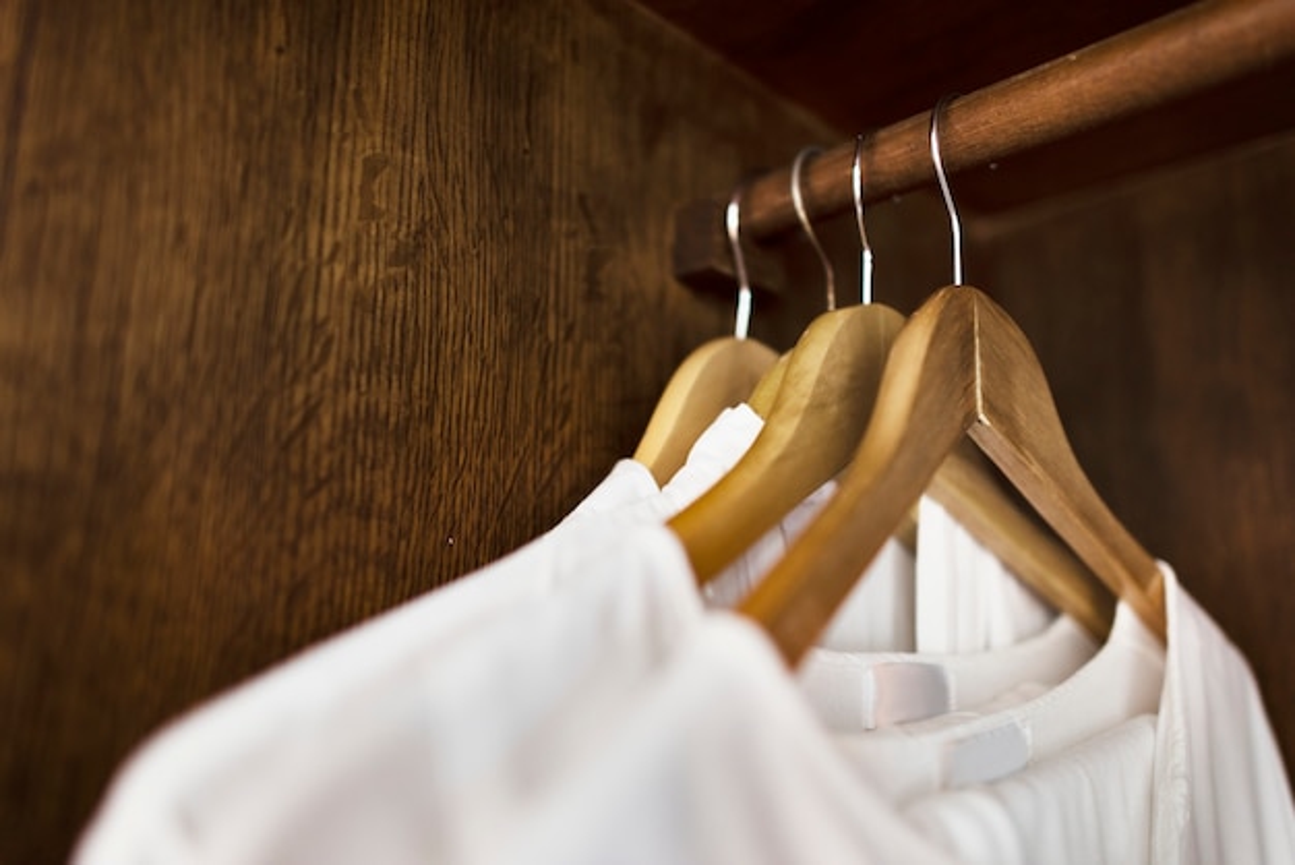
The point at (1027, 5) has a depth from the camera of seventy-four centimetres.
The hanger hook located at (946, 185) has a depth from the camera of sixty-six centimetres.
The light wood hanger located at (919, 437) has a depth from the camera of fifty-nine centimetres.
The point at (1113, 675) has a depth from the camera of seventy centimetres.
